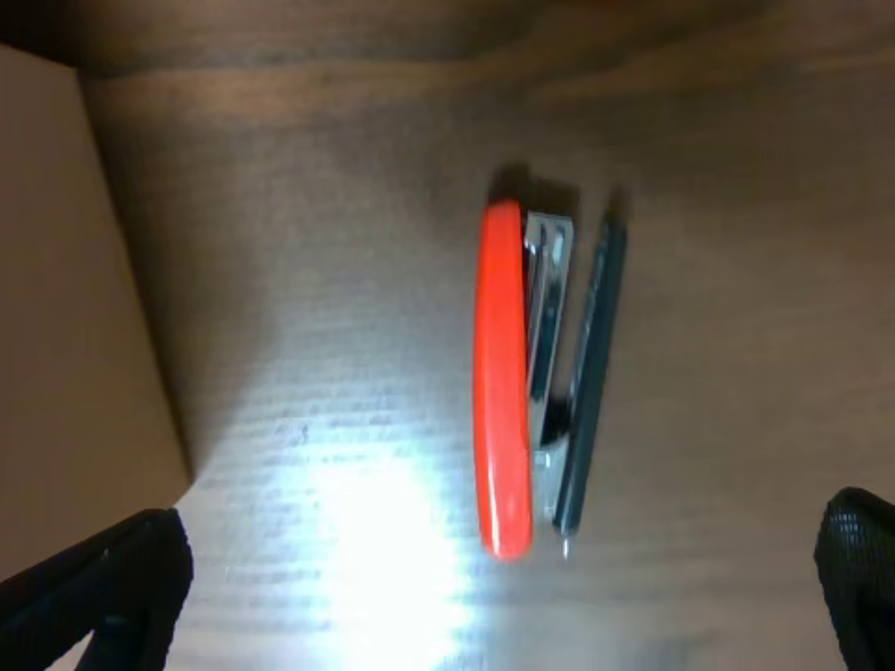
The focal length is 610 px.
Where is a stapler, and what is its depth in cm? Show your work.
Position in the image: (532, 425)
Endpoints: (520, 556), (556, 215)
Size in the image = sqrt((556 - 520)^2 + (556 - 215)^2) = 343 px
True size ≈ 9.9 cm
Depth = focal length * true size / size in the image = 610 * 9.9 / 343 = 17.6 cm
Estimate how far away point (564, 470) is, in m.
0.187
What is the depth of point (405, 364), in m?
0.190
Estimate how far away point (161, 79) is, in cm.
17.4
